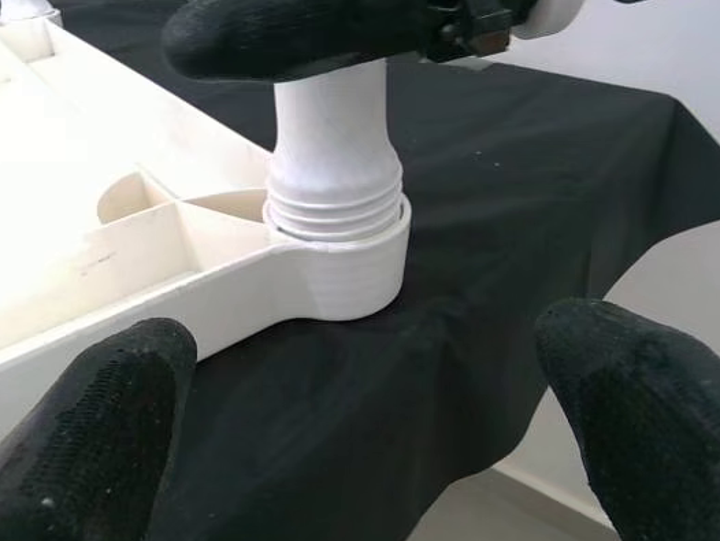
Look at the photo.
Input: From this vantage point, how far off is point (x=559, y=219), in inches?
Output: approx. 12.7 inches
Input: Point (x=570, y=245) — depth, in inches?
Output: approx. 13.1 inches
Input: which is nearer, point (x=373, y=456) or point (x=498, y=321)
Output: point (x=373, y=456)
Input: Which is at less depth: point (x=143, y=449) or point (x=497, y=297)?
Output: point (x=143, y=449)
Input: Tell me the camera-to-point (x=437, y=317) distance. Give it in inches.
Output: approx. 9.9 inches
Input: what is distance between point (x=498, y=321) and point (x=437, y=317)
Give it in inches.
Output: approx. 1.6 inches
